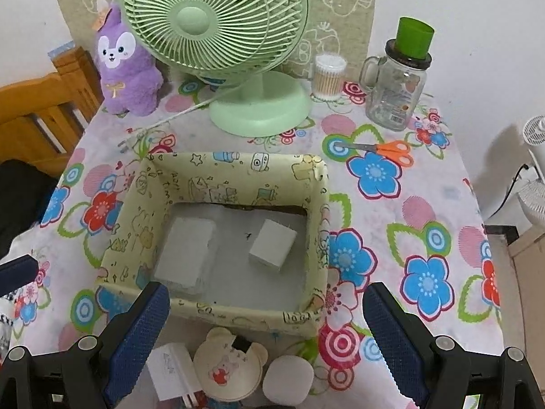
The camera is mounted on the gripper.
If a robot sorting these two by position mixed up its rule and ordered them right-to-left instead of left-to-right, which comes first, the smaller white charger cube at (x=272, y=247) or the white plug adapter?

the smaller white charger cube

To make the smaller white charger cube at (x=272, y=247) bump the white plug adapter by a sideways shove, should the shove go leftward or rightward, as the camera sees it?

leftward

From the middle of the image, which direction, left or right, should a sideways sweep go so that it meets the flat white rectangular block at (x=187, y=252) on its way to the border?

left

